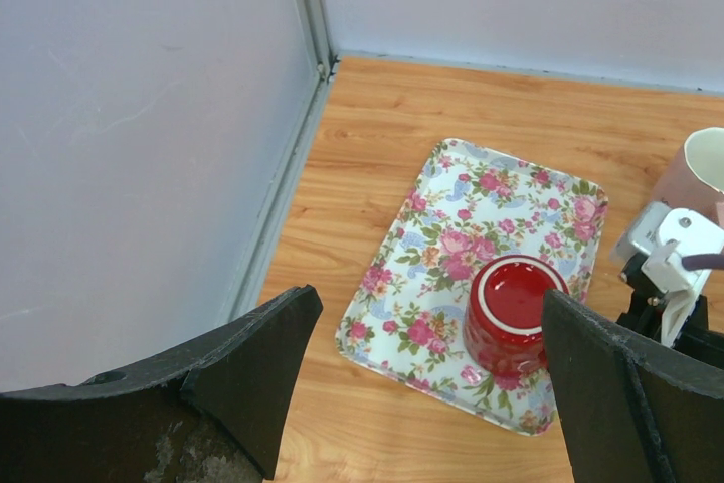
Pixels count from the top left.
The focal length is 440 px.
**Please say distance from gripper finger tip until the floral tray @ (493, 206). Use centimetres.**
36.7 centimetres

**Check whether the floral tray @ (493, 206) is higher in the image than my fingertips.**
yes

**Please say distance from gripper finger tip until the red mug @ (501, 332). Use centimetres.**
20.4 centimetres

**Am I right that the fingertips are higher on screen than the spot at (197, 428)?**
yes

